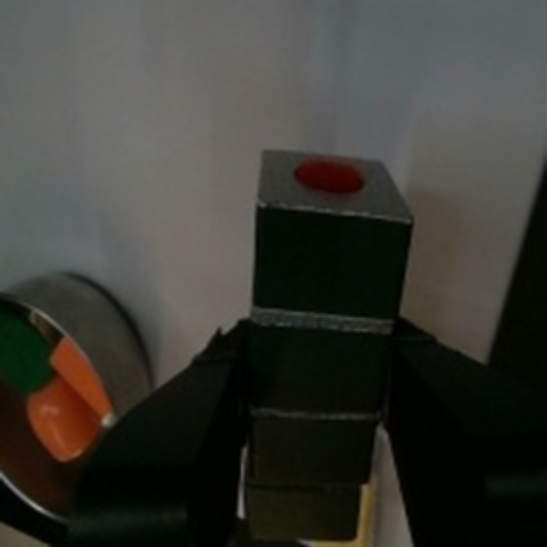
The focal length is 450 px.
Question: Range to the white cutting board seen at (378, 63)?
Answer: I'd say 7.0 inches.

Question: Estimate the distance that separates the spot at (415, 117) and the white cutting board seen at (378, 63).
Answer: Straight line: 0.9 inches.

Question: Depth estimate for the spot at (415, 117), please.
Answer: I'd estimate 7.1 inches.

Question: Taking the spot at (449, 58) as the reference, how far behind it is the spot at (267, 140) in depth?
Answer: 1.3 inches farther.

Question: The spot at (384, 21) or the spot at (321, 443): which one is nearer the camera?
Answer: It's the spot at (321, 443).

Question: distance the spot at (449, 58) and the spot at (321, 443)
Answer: roughly 4.7 inches

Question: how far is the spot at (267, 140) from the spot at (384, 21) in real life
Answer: ~2.4 inches

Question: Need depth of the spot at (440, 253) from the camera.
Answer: Roughly 7.6 inches.

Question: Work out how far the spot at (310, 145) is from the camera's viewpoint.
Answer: 7.8 inches, roughly.

